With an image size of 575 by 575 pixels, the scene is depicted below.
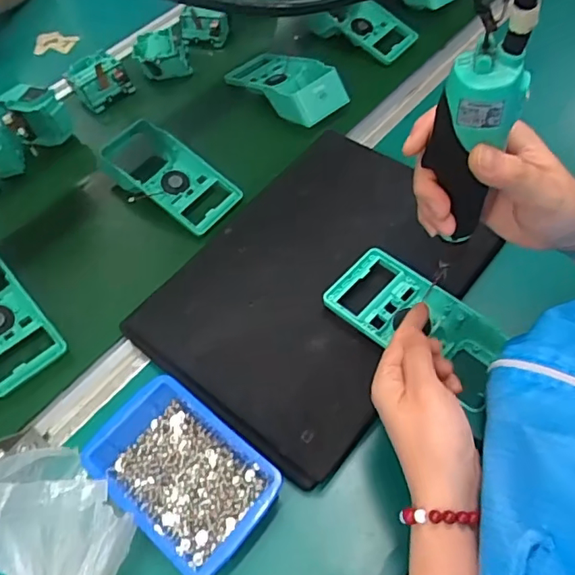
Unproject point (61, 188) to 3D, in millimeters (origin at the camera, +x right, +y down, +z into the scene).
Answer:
(-310, -136, 722)

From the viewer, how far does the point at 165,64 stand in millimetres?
789

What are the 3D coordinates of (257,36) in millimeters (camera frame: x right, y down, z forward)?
(-47, -390, 819)

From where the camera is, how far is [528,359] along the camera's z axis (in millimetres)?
360

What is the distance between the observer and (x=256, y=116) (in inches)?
28.70

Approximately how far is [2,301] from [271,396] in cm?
32.4

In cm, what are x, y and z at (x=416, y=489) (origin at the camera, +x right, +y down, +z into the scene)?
(7.9, 12.4, 32.3)

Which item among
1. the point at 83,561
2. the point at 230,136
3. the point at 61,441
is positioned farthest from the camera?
the point at 230,136

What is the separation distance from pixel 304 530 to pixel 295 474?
4.8 cm

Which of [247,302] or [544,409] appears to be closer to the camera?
[544,409]

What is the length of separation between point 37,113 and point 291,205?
0.374m

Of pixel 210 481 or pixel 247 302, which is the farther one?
pixel 247 302

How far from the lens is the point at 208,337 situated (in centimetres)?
51.1

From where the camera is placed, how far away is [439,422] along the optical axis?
1.084 ft

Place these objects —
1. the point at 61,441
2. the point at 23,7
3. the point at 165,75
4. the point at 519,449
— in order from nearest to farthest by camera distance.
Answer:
the point at 519,449, the point at 61,441, the point at 165,75, the point at 23,7

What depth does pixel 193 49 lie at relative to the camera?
85.1 centimetres

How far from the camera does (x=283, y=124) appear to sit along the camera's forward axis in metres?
0.714

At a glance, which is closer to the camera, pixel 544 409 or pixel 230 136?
pixel 544 409

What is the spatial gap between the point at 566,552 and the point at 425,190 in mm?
219

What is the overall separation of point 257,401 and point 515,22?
345 mm

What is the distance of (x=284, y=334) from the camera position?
1.664 feet

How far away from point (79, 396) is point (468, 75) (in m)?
0.442

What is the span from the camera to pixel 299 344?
499 millimetres
